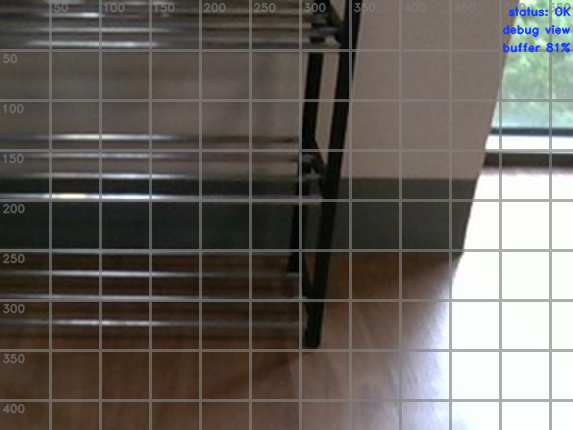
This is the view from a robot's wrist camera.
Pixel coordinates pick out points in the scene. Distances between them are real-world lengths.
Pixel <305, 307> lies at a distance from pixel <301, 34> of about 34 cm.
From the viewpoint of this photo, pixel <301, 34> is 102 cm away.
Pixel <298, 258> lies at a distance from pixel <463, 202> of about 24 cm.
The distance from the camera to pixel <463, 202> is 124 cm.
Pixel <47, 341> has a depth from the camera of 99 cm.
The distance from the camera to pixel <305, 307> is 112 cm.
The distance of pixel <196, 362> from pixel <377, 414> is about 22 cm.
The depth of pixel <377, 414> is 93 cm.
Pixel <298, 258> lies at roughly 119 cm from the camera.
